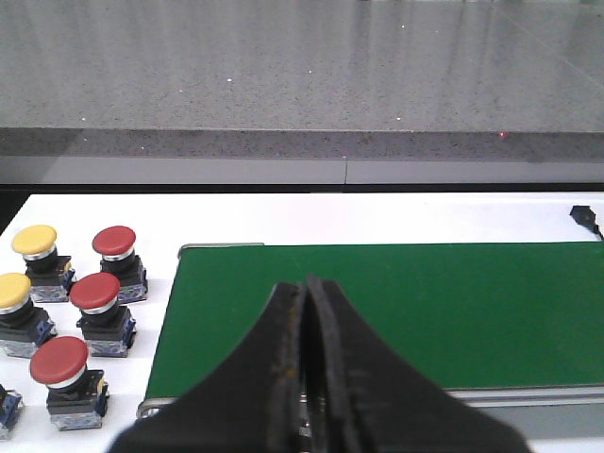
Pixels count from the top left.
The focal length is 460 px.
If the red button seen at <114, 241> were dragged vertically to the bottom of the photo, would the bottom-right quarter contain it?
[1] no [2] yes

[1] no

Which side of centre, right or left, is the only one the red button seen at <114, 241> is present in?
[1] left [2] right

[1] left

